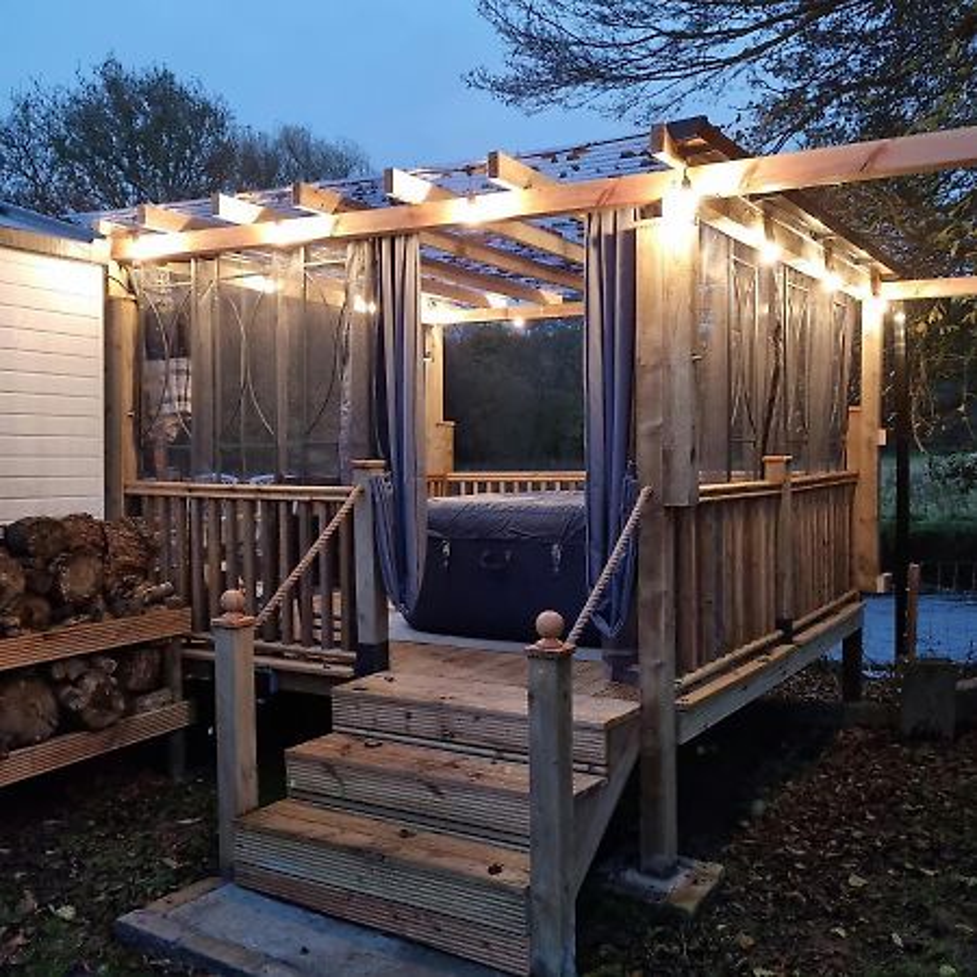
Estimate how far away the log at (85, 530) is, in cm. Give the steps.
Edge pixels: (64, 534), (104, 534)
Physical span ≈ 18.4 cm
Span in the image = 104 - 64 = 40 px
Focal length ≈ 1090 px
Distance from the camera = focal length · physical span / span in the image = 1090 · 18.4 / 40 = 501.4 cm
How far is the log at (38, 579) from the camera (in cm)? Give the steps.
Edge pixels: (37, 558), (37, 594)
Physical span ≈ 15.7 cm
Span in the image = 594 - 558 = 36 px
Distance from the camera = focal length · physical span / span in the image = 1090 · 15.7 / 36 = 475.4 cm
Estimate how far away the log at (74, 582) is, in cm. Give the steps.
Edge pixels: (79, 552), (79, 606)
Physical span ≈ 24.3 cm
Span in the image = 606 - 552 = 54 px
Distance from the camera = focal length · physical span / span in the image = 1090 · 24.3 / 54 = 490.5 cm
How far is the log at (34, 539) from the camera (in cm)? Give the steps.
Edge pixels: (3, 539), (66, 539)
Physical span ≈ 27.0 cm
Span in the image = 66 - 3 = 63 px
Distance from the camera = focal length · physical span / span in the image = 1090 · 27.0 / 63 = 467.1 cm
